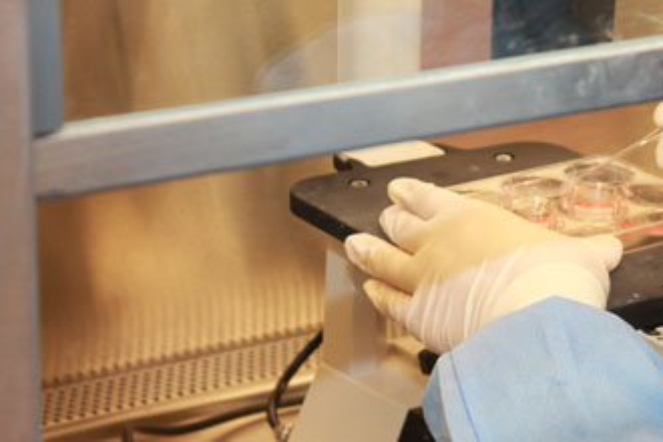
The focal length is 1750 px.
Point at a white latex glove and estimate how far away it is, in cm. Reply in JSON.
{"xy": [471, 264], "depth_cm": 86.4}
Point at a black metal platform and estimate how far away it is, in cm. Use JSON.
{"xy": [366, 199], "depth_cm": 94.6}
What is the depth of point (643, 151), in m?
1.02
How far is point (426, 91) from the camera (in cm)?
58.3
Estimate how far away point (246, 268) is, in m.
1.16
